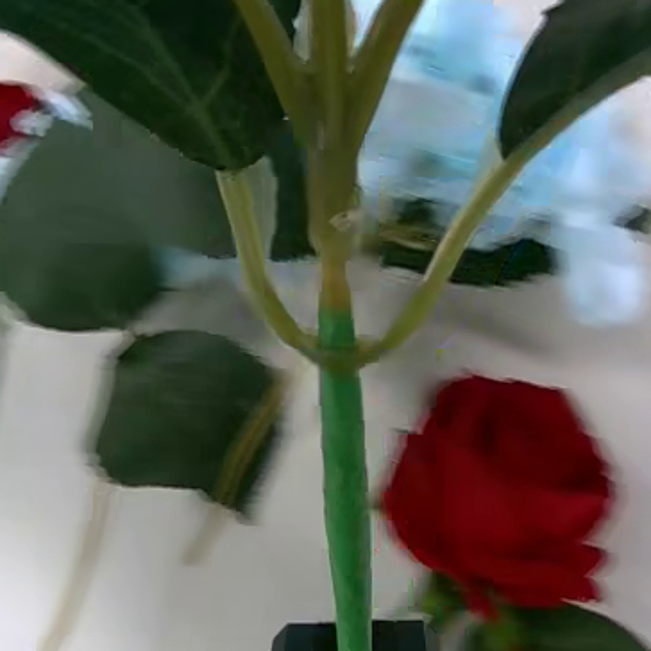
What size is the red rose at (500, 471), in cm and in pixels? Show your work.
Physical size: about 7.5 cm
Opposite edges: (480, 613), (513, 381)
Size in pixels = sqrt((513 - 480)^2 + (613 - 381)^2) = 234 px
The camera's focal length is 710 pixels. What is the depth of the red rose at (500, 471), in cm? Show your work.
Distance from the camera = focal length * physical size / size in pixels = 710 * 7.5 / 234 = 22.8 cm
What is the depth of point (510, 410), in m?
0.230
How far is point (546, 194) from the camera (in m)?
0.187
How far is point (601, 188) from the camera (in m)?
0.201
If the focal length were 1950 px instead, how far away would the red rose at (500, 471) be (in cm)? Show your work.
Distance from the camera = focal length * physical size / size in pixels = 1950 * 7.5 / 234 = 62.5 cm
